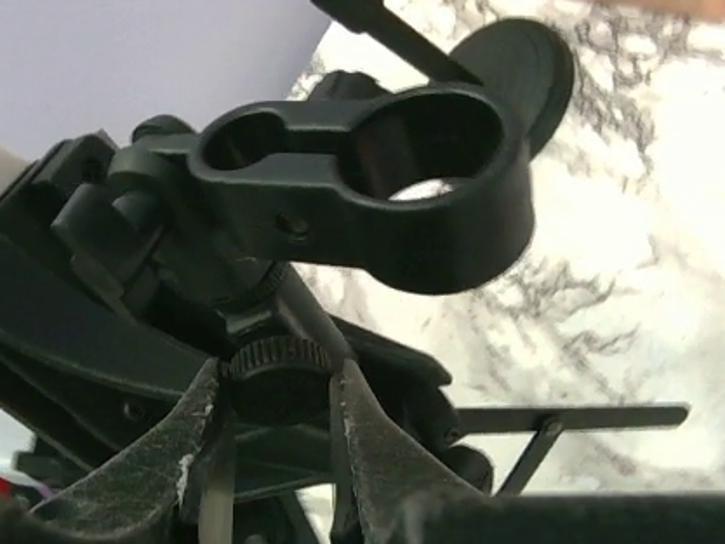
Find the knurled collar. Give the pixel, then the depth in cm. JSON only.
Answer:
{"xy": [279, 365], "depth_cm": 13.1}

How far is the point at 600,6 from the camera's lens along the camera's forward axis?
394 millimetres

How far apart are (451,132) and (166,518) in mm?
73

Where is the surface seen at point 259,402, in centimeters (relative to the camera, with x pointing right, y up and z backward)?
(-2.1, -2.6, -13.6)

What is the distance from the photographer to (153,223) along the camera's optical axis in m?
0.120

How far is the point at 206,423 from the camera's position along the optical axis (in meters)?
0.103

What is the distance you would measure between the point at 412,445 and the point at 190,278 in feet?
0.209

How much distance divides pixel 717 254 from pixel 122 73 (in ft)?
1.682

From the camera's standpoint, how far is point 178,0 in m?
0.599

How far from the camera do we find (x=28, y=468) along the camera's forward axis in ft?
1.298

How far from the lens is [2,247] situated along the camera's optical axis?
16.1cm

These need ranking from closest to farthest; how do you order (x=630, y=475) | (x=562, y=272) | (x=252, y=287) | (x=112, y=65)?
(x=252, y=287), (x=630, y=475), (x=562, y=272), (x=112, y=65)

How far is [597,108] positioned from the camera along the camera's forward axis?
0.373 meters

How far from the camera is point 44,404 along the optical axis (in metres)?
0.184

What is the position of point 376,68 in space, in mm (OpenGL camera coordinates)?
(10, 160, -543)

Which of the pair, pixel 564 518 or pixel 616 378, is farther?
pixel 616 378

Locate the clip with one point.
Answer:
[360,186]

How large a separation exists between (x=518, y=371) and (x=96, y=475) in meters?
0.296

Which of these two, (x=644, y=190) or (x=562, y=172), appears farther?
(x=562, y=172)
